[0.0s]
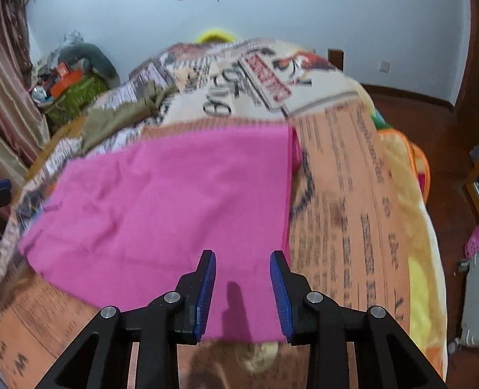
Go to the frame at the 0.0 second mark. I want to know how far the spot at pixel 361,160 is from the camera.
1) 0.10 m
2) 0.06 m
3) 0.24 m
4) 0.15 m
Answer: 3
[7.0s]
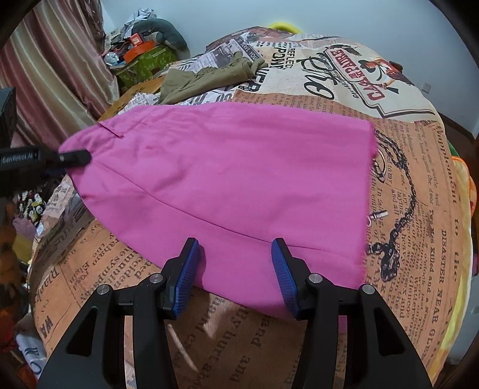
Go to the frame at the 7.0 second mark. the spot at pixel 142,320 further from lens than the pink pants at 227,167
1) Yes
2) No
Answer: 2
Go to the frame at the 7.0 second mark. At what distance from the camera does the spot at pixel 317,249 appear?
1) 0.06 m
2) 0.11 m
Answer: 2
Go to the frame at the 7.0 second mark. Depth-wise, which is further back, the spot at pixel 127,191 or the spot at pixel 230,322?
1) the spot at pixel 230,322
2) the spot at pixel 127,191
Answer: 2
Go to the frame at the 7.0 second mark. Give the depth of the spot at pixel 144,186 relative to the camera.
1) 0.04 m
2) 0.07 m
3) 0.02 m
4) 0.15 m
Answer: 4
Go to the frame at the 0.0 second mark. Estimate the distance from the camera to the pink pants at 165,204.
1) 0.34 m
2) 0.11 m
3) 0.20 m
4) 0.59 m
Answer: 3
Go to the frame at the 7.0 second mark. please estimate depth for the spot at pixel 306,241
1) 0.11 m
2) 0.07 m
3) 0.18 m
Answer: 1
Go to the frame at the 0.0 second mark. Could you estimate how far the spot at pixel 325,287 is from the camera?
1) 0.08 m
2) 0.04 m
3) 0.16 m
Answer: 3
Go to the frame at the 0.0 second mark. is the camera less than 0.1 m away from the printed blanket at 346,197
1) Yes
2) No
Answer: 2
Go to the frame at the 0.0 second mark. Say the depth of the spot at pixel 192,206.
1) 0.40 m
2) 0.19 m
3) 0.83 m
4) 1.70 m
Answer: 2
